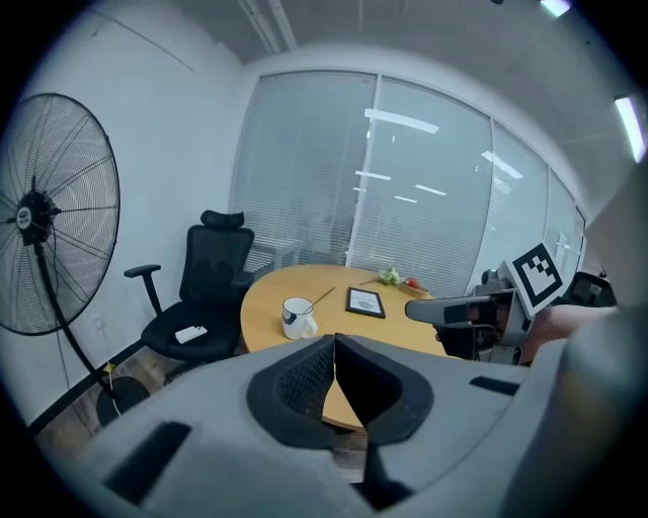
**distance camera the spot at (x=195, y=328)**
0.560m.

**How much distance lies between the cup seen at (x=297, y=317) and the spot at (x=324, y=152), point to point?**
1.095m.

**Checking: how far is the cup seen at (x=297, y=317) from my camera right now?**
0.338m.

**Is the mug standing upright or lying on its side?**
Standing upright

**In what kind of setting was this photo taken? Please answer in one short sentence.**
The photo was taken indoors, in a room that resembles an office.

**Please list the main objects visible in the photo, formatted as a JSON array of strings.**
["fan", "office chair", "table", "mug", "picture frame", "black-and-white square marker", "window blinds", "ceiling lights", "grippers"]

